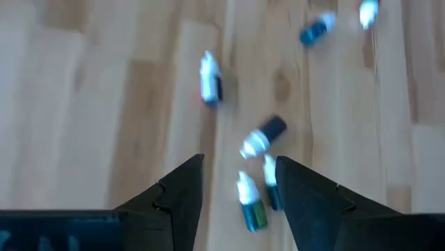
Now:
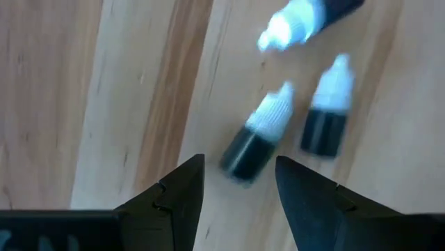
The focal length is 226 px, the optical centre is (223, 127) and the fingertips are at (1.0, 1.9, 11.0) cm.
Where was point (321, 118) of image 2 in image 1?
[274, 190]
